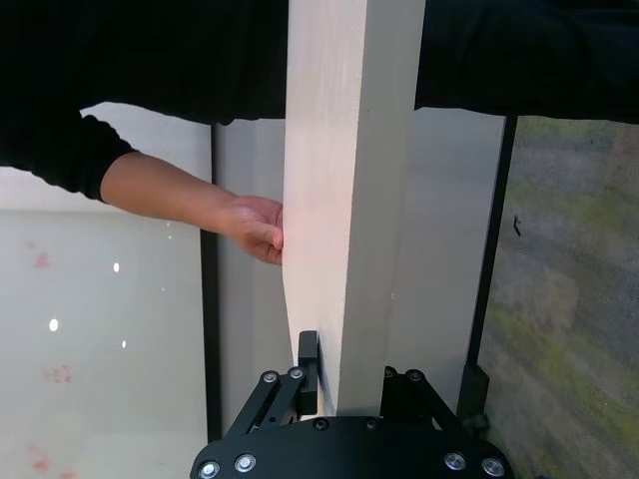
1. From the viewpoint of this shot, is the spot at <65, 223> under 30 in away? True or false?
false
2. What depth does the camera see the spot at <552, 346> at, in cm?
113.5 cm
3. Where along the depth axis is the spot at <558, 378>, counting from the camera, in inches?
43.7 in
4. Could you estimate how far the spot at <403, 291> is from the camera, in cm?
146.0 cm
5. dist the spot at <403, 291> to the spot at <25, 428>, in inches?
58.9 in
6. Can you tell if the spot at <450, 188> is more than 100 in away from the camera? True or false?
false
